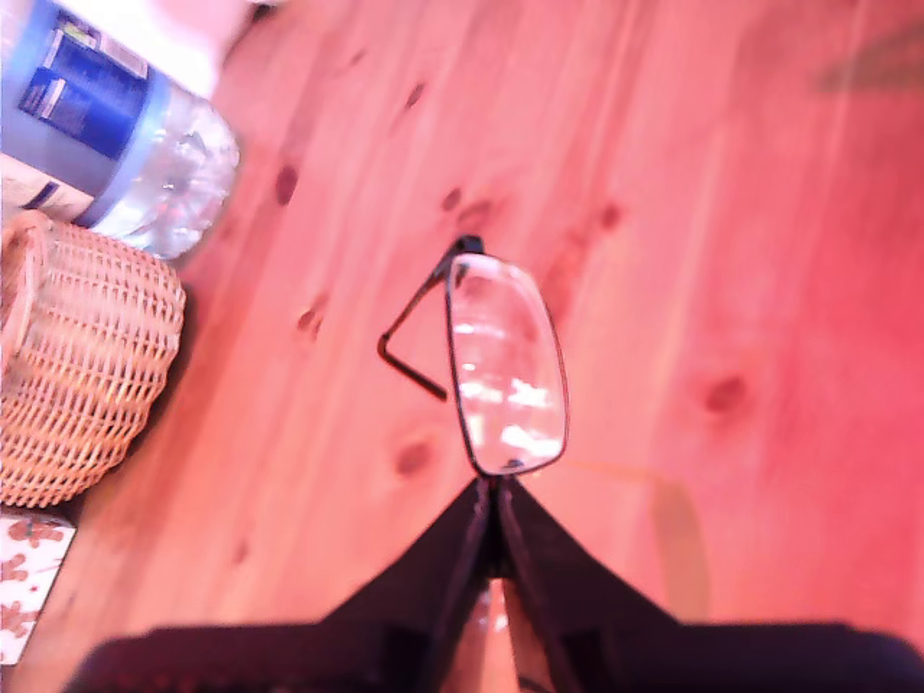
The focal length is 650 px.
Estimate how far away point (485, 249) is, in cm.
34.4
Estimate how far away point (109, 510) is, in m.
0.519
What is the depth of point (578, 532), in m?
0.254
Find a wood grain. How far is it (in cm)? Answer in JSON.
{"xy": [698, 166], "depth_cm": 27.8}
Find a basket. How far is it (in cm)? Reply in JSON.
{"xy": [91, 309], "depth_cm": 46.3}
